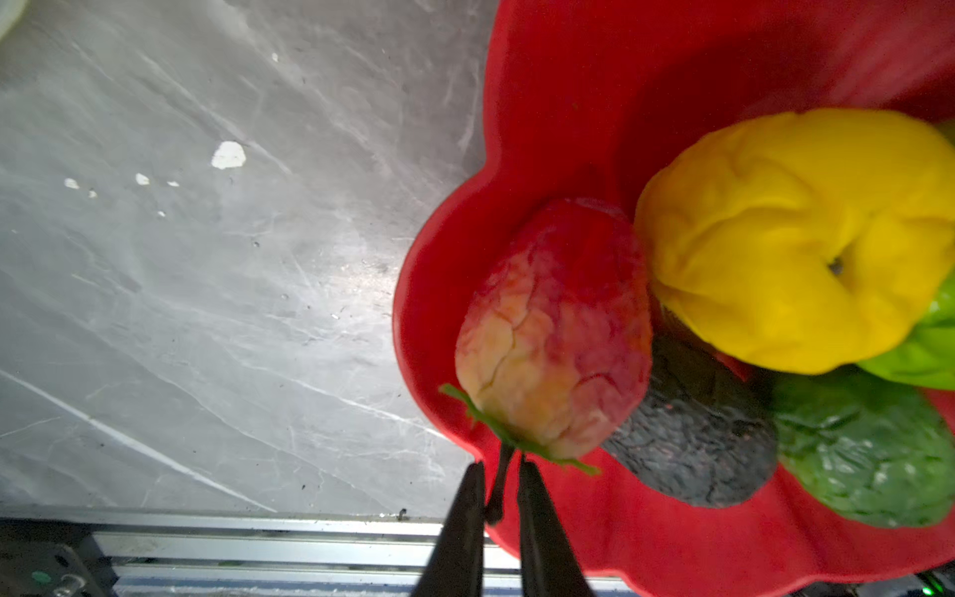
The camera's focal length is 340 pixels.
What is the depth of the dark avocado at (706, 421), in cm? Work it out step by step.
True size ≈ 4.6 cm
Edges: (668, 496), (732, 373)
Apparent size = √((732 − 668)² + (496 − 373)²) = 139 px
Distance = focal length × true size / apparent size = 340 × 4.6 / 139 = 11.3 cm
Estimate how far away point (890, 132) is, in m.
0.068
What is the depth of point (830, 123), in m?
0.071
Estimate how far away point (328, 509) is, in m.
0.202
